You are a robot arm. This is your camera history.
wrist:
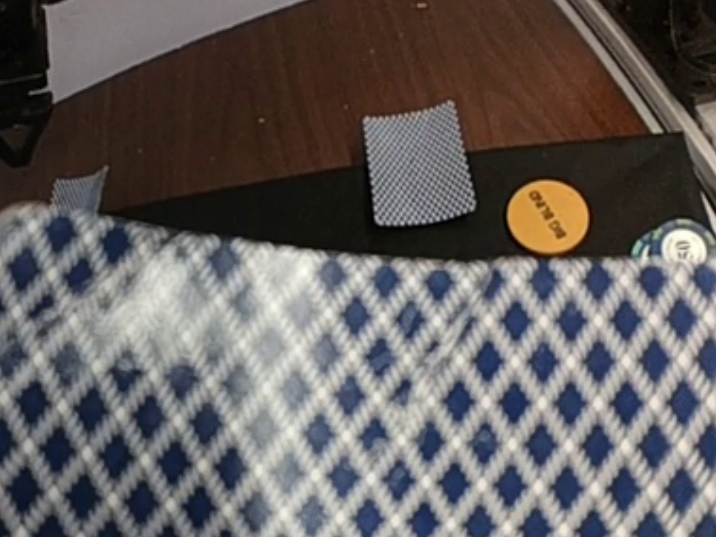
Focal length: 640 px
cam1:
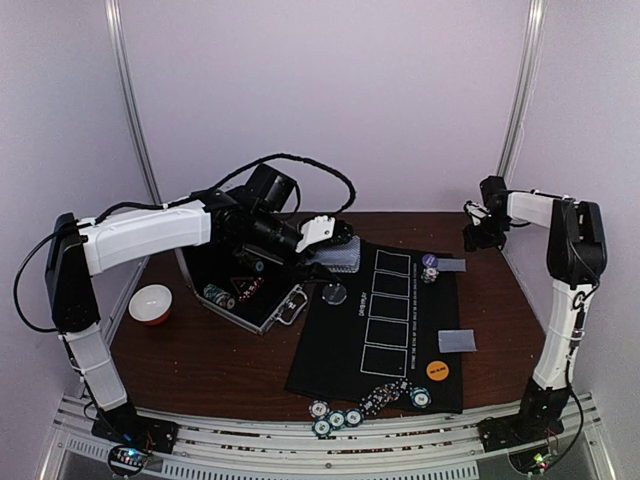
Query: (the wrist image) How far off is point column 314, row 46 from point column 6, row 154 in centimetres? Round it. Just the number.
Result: 26
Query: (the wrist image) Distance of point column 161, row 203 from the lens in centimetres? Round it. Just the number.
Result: 45
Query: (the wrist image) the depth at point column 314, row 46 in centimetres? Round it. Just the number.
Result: 52
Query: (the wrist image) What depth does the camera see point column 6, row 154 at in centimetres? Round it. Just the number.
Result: 41
